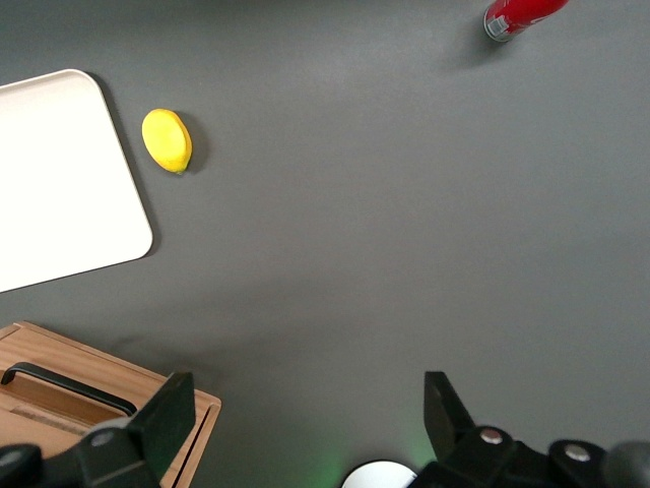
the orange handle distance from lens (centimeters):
Not found
